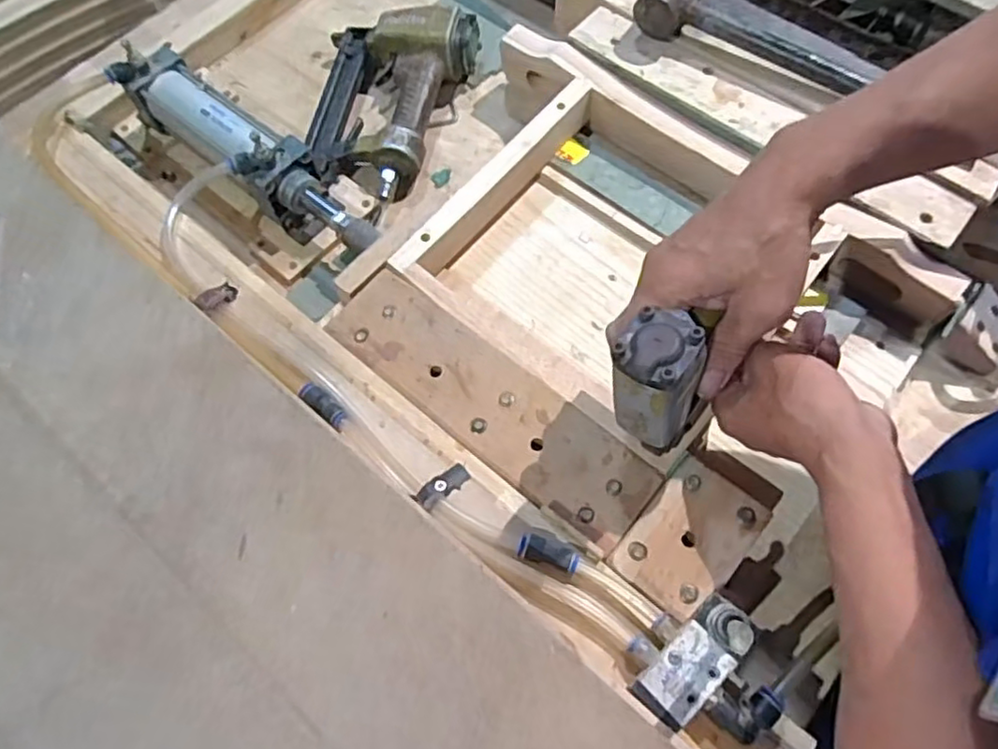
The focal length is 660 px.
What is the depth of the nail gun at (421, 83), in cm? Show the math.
Edges: (457, 7), (380, 201)
Actual size ≈ 21.6 cm
Apparent size = sqrt((457 - 380)^2 + (201 - 7)^2) = 209 px
Depth = focal length * actual size / apparent size = 660 * 21.6 / 209 = 68.2 cm
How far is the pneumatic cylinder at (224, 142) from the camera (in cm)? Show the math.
Edges: (122, 45), (377, 239)
Actual size ≈ 30.9 cm
Apparent size = sqrt((377 - 122)^2 + (239 - 45)^2) = 320 px
Depth = focal length * actual size / apparent size = 660 * 30.9 / 320 = 63.7 cm
